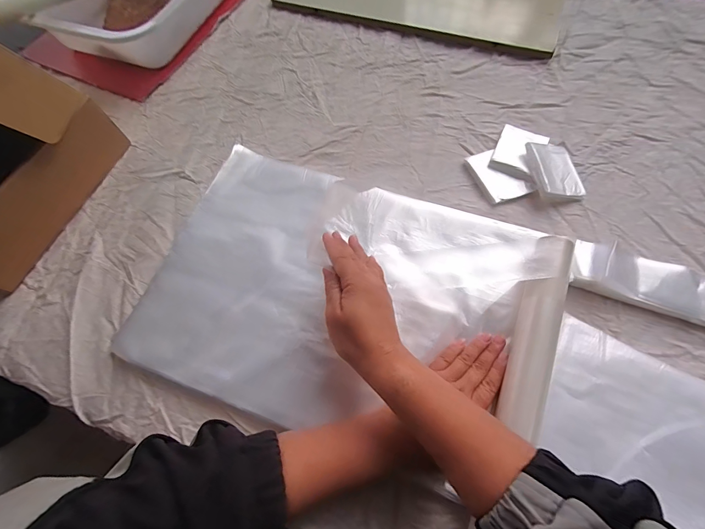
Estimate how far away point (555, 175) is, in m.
0.448
